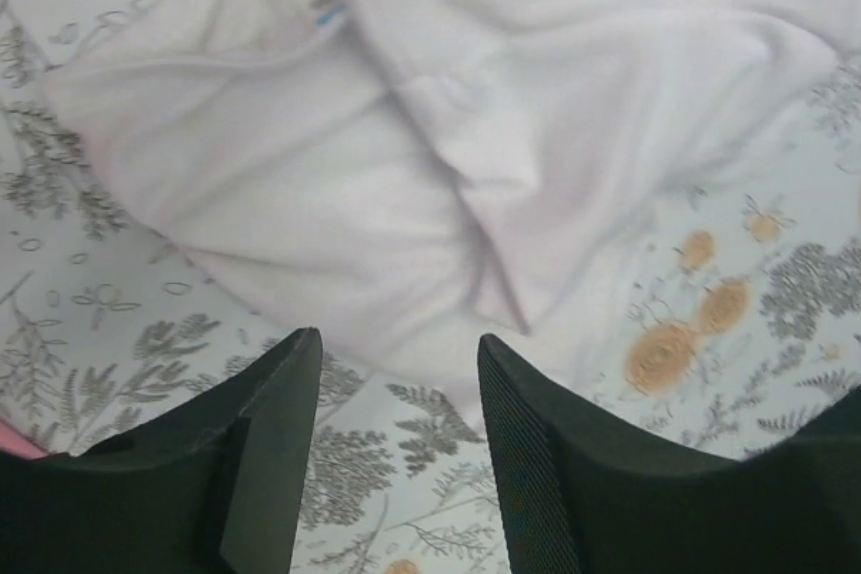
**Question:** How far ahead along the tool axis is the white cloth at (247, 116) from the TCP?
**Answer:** 8.3 centimeters

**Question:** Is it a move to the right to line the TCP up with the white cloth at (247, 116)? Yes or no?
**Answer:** No

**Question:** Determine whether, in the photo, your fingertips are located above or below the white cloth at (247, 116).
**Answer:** Below

